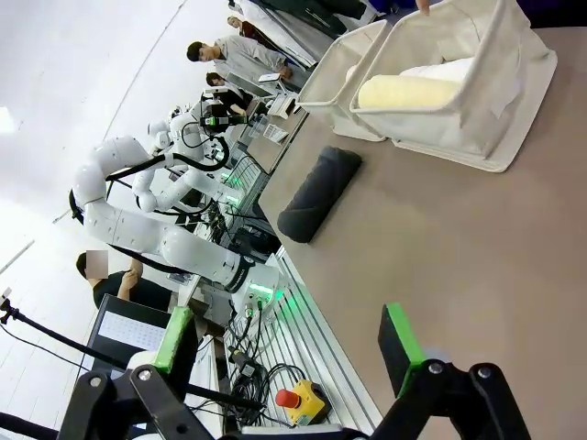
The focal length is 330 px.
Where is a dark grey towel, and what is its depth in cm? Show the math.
Pixel: (337, 165)
Edges: (289, 236), (346, 150)
Span in pixels = √((346 − 289)² + (236 − 150)²) = 103 px
True span ≈ 20.9 cm
Depth = focal length × true span ÷ span in pixels = 330 × 20.9 ÷ 103 = 67.0 cm
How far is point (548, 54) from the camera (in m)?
0.32
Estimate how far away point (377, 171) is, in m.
0.60
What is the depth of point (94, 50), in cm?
383.4
